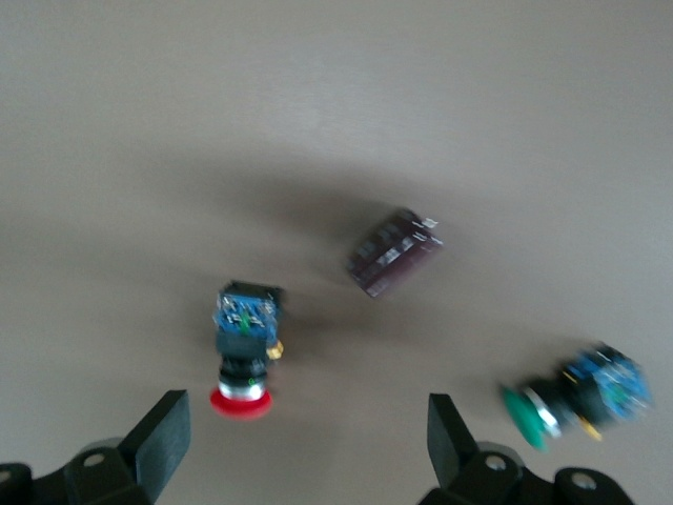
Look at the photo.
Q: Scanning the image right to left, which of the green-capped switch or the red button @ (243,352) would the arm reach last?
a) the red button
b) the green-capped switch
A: a
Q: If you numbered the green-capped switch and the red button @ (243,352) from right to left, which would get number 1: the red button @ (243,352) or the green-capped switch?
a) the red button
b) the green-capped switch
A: b
